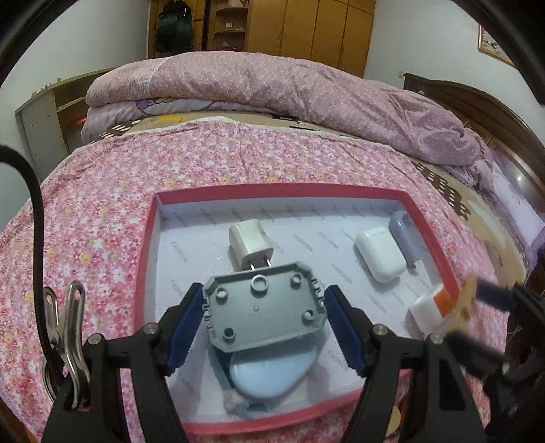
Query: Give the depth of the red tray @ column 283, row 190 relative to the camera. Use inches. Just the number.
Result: 7.3
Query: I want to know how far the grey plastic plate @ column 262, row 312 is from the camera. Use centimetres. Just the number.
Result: 10.8
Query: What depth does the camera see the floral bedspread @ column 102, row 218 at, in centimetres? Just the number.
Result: 16.8
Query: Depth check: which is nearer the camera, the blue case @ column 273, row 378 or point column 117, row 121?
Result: blue case @ column 273, row 378
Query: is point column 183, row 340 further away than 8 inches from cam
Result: No
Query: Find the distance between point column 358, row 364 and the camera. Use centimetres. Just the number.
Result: 6.4
